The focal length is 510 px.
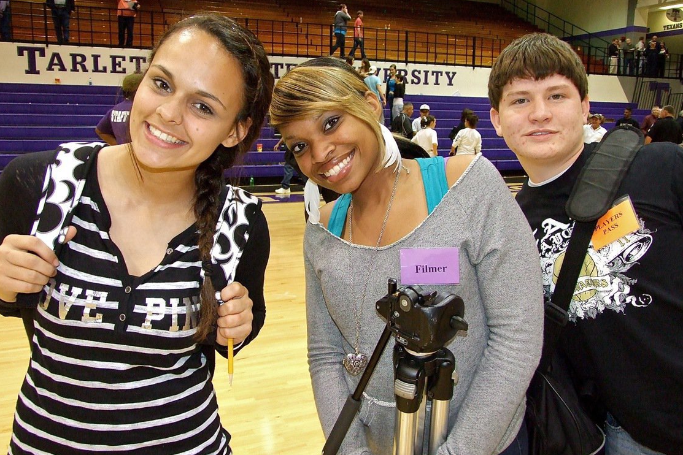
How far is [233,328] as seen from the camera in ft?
3.60

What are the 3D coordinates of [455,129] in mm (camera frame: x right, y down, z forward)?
(2360, -2048, 10628)

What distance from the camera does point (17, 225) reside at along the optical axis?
107 cm

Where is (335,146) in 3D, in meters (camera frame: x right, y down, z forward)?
(-0.01, -0.18, 1.14)

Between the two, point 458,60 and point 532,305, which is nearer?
point 532,305

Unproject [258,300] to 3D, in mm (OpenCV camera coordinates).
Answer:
(-204, 179, 1259)

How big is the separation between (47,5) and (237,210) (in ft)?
38.5

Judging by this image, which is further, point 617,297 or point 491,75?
point 491,75

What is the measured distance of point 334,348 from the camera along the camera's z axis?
1.23m

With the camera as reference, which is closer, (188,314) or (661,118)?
(188,314)

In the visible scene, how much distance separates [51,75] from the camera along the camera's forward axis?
1069 centimetres

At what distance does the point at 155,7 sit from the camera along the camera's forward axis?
14403 millimetres

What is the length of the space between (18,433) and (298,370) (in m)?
2.01

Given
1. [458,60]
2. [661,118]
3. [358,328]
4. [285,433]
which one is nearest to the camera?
[358,328]

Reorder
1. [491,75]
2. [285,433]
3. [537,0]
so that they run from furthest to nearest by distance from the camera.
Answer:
[537,0] > [285,433] > [491,75]

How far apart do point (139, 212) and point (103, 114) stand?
401 inches

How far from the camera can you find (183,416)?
3.61 ft

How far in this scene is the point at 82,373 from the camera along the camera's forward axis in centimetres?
104

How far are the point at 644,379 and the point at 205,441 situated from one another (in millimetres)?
998

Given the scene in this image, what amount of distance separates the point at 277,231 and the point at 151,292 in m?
5.11

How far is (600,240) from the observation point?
48.8 inches

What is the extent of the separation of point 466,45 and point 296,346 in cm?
1436

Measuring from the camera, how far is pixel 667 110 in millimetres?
8986
